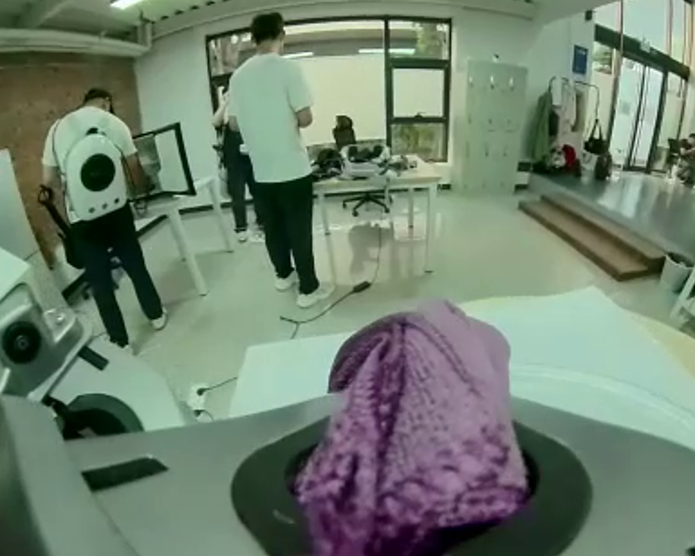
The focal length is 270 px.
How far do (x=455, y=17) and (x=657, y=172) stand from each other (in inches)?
211.46

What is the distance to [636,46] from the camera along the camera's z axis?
1984mm

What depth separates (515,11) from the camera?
7.242 ft

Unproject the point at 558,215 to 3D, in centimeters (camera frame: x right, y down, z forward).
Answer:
(233.5, -68.0, 239.3)

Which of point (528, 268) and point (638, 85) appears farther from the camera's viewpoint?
point (638, 85)

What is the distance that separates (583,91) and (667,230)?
2.47 m

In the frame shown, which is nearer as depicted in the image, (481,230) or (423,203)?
(481,230)

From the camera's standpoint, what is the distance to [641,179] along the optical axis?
9.363 feet

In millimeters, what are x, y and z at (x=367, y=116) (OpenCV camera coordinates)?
(205, -2376, 3631)

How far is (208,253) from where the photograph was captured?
2815 millimetres

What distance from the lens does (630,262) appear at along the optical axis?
1.49 metres

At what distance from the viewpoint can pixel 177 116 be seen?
144.51 inches

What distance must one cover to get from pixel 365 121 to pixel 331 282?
2.79 m

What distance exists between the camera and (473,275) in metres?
2.00

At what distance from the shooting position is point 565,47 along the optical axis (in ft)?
7.71

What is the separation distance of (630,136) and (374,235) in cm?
541.3

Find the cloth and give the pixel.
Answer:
(419, 435)
